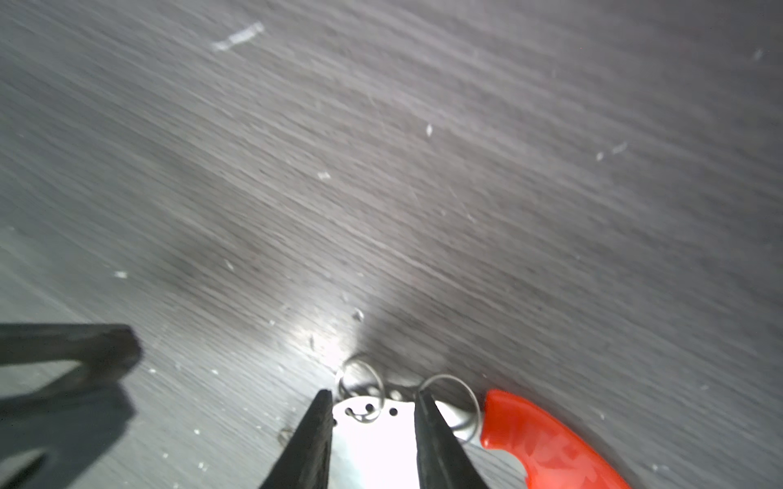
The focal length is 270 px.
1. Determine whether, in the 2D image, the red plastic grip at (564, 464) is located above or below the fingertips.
below
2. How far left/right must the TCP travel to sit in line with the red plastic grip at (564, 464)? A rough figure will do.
right 7 cm
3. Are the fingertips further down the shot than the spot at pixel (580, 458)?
no
